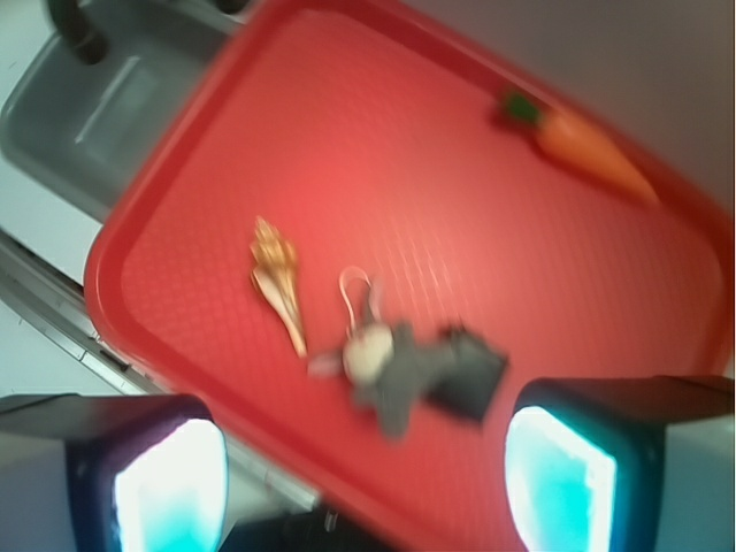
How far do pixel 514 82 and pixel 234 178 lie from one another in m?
0.209

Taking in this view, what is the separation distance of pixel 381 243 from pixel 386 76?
123mm

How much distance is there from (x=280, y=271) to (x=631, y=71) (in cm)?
28.1

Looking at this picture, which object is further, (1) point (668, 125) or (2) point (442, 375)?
(1) point (668, 125)

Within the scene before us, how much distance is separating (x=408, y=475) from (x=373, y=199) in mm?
187

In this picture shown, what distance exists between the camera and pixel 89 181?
10.61 inches

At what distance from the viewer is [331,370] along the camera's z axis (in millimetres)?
247

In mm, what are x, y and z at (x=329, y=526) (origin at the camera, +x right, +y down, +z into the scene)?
(-12, 150, 227)

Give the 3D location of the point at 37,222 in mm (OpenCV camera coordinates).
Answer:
(-233, -44, 265)

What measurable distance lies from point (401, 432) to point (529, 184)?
7.48 inches

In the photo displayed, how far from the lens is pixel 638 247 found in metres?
0.261

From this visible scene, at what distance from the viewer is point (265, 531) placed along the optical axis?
22.3 centimetres

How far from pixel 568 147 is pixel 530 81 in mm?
55

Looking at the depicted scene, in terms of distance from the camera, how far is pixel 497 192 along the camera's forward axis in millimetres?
263

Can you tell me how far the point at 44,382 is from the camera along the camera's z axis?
25.0 centimetres

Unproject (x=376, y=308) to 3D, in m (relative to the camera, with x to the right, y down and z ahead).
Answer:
(0.018, 0.018, 0.250)

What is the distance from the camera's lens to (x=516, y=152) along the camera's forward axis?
0.266 m

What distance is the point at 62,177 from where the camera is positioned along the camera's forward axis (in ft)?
0.883

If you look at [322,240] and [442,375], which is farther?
[322,240]

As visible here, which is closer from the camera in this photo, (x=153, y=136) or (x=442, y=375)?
(x=442, y=375)

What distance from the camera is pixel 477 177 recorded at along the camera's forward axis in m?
0.264
